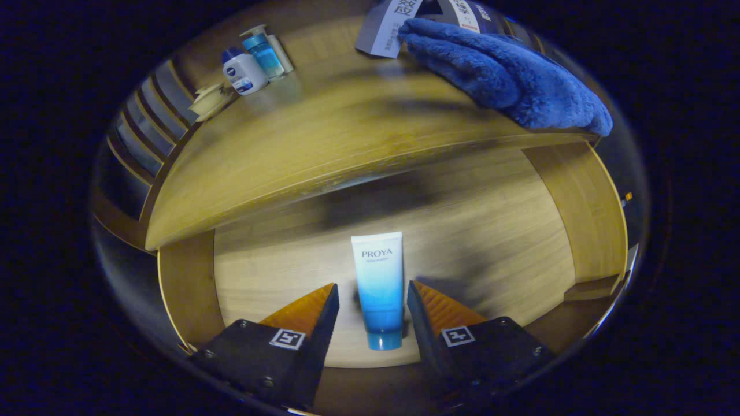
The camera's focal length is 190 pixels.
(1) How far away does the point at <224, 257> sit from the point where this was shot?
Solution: About 0.205 metres
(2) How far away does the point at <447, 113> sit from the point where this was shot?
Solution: About 0.084 metres
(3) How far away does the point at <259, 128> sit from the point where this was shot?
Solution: About 0.111 metres
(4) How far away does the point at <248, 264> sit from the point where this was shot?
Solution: About 0.196 metres
